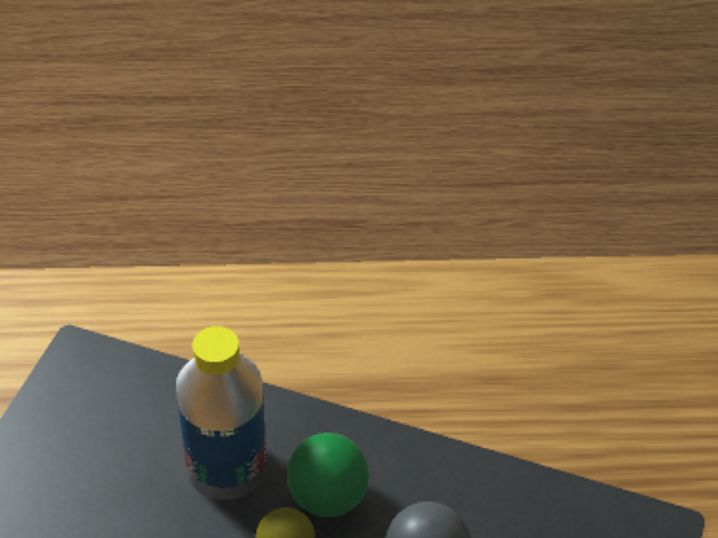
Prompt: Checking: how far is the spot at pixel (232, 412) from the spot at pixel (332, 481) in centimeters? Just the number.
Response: 8.3

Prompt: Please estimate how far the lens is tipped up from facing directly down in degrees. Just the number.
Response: 43

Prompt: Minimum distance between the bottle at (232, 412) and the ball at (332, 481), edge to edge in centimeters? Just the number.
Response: 2.0

